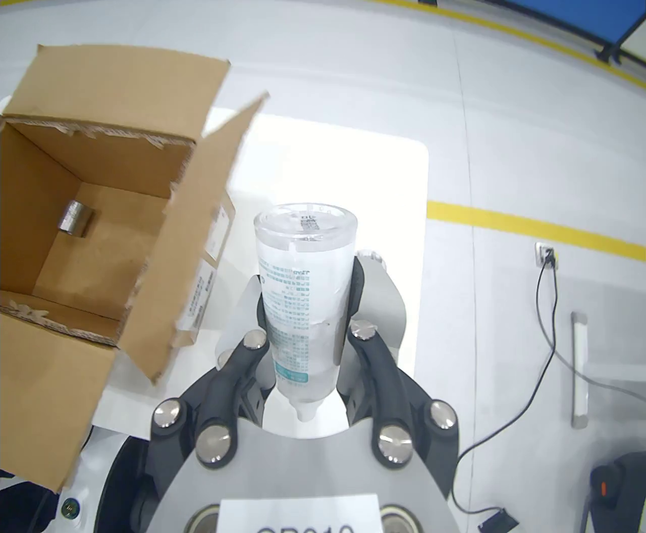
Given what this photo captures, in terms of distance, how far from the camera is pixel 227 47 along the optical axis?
53.69 inches

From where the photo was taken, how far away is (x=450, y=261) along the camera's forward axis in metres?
1.042

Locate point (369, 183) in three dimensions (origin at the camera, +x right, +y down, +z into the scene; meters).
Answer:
(0.100, -0.153, 0.441)

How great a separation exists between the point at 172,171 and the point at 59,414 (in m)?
0.290

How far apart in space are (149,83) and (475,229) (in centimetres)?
125.2

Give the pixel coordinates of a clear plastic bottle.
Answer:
(302, 252)

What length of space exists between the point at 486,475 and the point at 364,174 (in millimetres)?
1093

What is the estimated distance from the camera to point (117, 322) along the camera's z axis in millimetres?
359

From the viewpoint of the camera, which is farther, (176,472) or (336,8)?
(336,8)

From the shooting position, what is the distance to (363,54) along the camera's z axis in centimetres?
140.8

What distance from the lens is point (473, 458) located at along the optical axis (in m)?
0.820

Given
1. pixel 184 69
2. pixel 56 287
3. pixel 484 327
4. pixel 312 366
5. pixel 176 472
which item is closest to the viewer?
pixel 176 472

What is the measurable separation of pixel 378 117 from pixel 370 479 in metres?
1.523

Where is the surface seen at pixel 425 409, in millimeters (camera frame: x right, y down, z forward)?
(31, 39, 67)

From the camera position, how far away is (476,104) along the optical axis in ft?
4.405

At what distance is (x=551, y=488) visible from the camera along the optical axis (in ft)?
2.595

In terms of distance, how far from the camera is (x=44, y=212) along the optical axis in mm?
371
